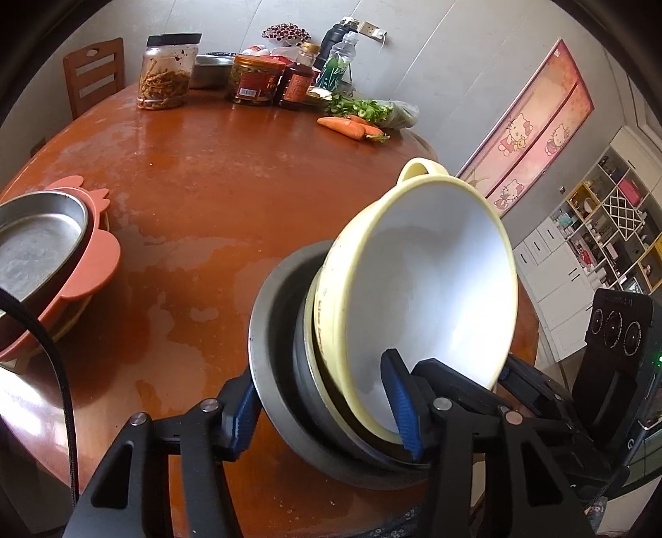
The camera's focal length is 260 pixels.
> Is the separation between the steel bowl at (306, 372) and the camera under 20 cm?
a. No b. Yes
b.
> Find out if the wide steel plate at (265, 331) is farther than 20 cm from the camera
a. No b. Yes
a.
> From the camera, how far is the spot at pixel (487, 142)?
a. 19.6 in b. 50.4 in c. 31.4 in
b.
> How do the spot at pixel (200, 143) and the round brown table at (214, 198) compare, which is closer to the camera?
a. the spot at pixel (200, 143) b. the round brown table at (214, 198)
b.
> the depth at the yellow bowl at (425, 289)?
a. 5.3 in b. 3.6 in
a.
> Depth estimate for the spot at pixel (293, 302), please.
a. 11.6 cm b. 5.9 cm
a.
